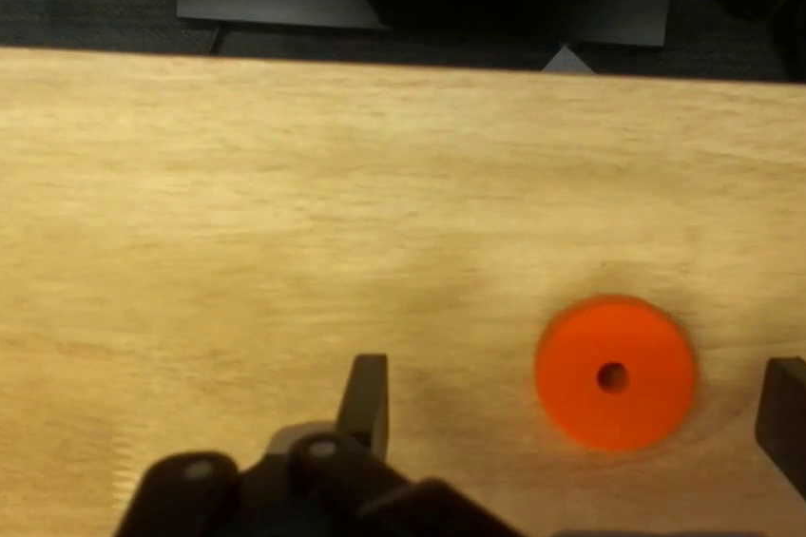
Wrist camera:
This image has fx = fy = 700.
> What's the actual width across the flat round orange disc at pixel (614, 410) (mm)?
38 millimeters.
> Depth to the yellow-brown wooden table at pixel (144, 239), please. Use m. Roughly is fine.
0.18 meters.
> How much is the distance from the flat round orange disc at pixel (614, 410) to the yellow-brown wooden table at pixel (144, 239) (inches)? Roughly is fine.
5 inches.
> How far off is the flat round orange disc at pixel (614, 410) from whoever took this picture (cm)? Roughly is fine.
16 centimeters.
